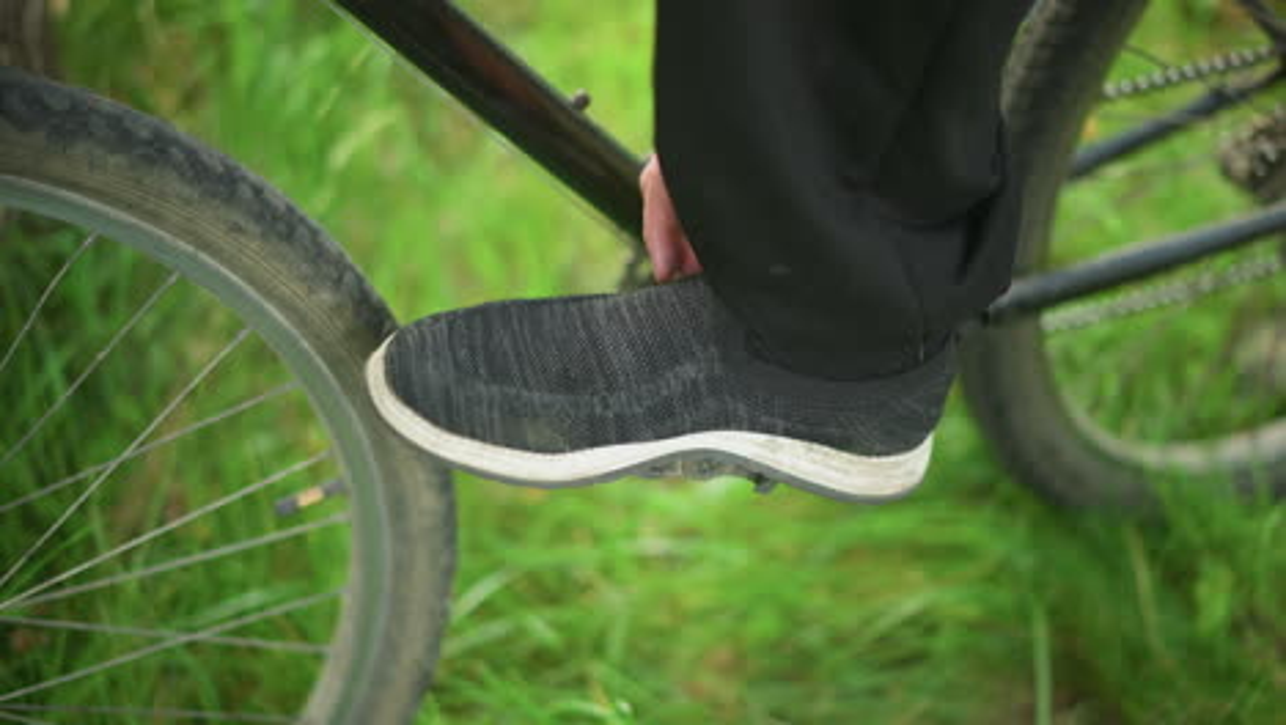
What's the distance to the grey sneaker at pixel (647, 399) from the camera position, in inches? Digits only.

26.2

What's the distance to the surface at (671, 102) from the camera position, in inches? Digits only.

23.5

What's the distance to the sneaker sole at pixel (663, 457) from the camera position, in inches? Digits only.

26.6

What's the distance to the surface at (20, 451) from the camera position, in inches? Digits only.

29.8

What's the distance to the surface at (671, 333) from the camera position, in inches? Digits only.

26.2

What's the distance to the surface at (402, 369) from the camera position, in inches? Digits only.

25.4

